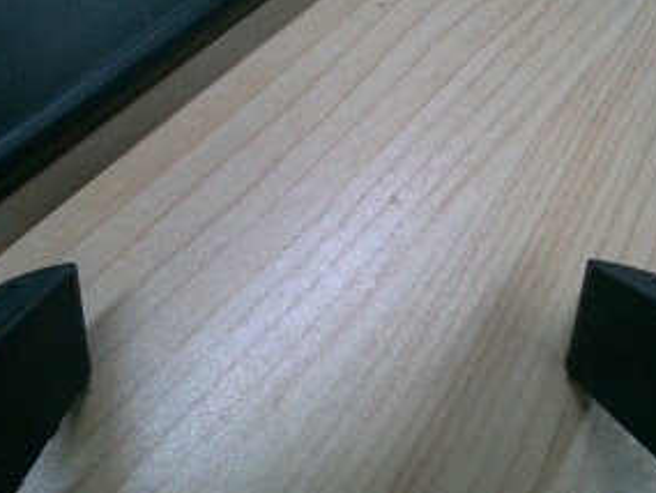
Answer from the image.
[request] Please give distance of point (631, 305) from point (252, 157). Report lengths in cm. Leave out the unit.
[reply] 8.7
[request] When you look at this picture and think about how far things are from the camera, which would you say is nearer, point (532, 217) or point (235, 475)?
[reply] point (235, 475)
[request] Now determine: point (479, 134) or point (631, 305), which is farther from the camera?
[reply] point (479, 134)
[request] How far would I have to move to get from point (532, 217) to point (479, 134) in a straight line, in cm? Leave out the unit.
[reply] 2.7
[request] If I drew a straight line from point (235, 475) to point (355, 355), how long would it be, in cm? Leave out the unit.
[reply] 3.4
